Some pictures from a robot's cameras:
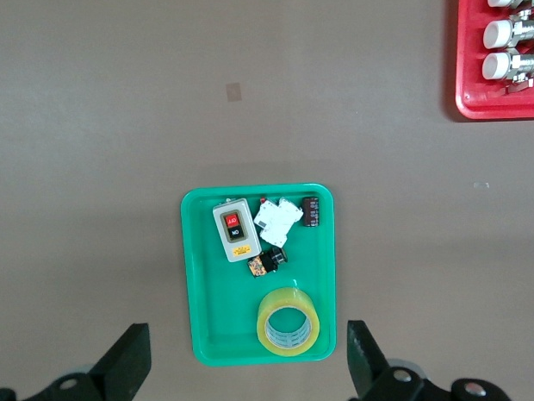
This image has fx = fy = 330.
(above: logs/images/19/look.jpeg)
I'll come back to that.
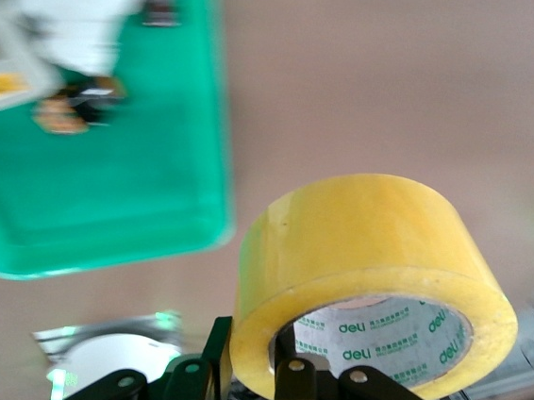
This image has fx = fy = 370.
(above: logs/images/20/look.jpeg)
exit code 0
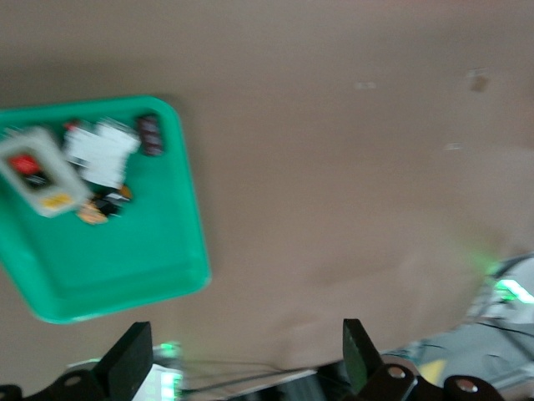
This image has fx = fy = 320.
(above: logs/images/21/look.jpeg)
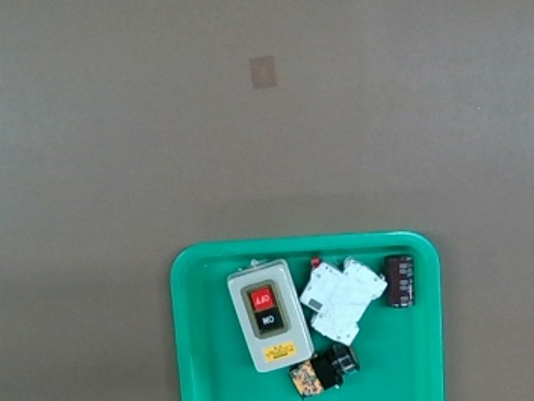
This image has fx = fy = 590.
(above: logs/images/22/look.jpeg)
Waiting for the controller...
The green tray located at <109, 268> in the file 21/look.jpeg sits 20.4 inches from the camera.
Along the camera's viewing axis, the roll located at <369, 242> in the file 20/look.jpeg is 4.5 inches out.
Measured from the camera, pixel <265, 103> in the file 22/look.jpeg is 23.1 inches away.
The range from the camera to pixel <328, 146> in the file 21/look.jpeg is 20.6 inches.
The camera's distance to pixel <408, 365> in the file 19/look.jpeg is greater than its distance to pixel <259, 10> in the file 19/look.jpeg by 3.9 inches.
